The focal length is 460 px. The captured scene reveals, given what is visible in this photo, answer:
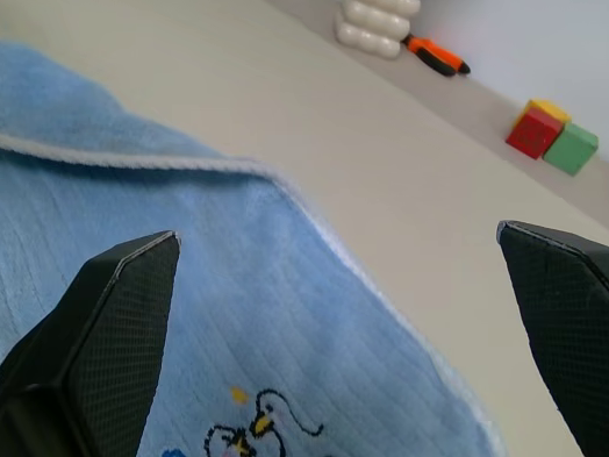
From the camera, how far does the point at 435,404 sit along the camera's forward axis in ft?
0.668

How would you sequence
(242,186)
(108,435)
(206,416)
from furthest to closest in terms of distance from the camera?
(242,186) → (206,416) → (108,435)

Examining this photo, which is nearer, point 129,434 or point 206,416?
point 129,434

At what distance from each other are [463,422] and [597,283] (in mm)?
152

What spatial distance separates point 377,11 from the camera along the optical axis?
557mm

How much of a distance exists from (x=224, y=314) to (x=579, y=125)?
567mm

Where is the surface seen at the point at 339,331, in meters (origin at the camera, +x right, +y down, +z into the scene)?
(0.017, 0.048, 0.215)

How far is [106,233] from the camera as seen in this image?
0.693ft

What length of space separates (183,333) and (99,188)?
0.299 ft

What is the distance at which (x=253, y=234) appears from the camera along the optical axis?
9.52 inches

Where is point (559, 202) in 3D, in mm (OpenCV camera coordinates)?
(240, -24, 433)

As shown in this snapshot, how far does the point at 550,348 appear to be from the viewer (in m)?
0.086

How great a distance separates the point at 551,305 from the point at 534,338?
0.035 ft

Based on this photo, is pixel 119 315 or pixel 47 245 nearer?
pixel 119 315

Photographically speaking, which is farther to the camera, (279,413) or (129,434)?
(279,413)

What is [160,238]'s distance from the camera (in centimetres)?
9.5

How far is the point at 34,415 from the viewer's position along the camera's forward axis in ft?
0.186

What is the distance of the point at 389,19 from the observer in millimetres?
563

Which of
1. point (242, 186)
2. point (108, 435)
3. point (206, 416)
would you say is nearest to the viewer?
point (108, 435)

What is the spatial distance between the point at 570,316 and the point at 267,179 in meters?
0.214

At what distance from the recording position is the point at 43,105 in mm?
252

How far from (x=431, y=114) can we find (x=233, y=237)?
0.337 metres

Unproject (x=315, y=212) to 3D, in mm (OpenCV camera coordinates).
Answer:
(7, -10, 278)
